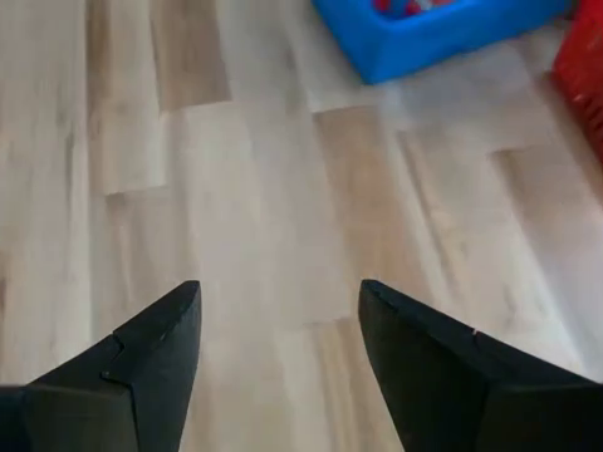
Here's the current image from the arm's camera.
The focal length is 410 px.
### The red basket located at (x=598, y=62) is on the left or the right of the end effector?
Right for the red basket located at (x=598, y=62).

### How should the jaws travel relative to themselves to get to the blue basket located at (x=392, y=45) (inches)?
I'd say 2.5 in right, 2.7 in up and 5.2 in forward.

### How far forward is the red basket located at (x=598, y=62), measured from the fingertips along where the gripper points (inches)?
Roughly 4.9 in ahead of the tips.

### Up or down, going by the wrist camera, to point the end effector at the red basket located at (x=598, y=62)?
Needs to go up.

